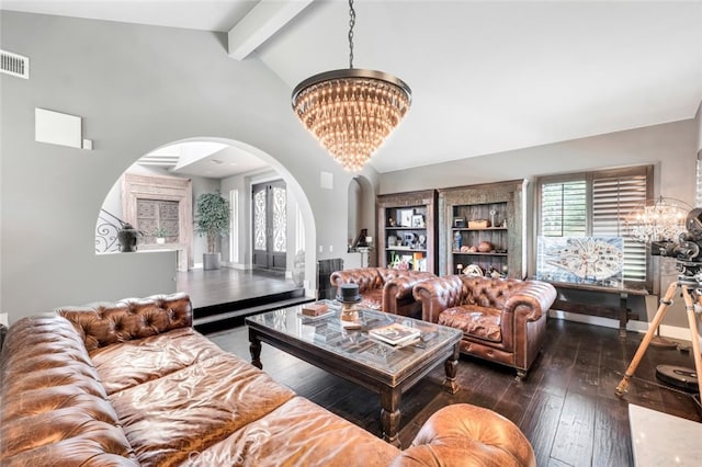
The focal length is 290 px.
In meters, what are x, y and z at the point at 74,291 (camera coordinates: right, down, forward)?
(-2.92, 0.61, 3.11)

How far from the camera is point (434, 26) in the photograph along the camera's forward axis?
316cm

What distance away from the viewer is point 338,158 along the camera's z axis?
2506 millimetres

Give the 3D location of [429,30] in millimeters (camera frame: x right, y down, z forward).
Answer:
(857, -2224, 3223)

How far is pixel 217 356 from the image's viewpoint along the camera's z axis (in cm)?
210

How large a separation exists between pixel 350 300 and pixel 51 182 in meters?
3.24

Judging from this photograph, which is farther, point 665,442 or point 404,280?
point 404,280

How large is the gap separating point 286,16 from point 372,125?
7.19ft

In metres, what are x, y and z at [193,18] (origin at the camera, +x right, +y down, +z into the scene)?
(-1.94, -2.66, 3.64)

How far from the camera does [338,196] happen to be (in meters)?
5.84

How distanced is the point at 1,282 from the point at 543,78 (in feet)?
19.5

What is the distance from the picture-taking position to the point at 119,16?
10.8 feet

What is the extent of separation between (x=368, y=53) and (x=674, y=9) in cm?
286

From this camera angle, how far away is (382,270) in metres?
4.70

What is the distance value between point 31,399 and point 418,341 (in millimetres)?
2071

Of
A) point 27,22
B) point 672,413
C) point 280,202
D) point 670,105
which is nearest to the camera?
point 672,413

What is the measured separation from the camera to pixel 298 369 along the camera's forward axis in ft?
9.61

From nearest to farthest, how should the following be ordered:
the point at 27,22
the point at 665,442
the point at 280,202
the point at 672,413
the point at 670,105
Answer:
1. the point at 665,442
2. the point at 672,413
3. the point at 27,22
4. the point at 670,105
5. the point at 280,202

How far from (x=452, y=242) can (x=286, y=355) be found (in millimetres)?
3415

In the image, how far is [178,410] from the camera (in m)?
1.49

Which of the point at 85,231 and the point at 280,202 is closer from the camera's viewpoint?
the point at 85,231

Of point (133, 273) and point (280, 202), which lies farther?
point (280, 202)

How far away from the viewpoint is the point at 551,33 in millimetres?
2863
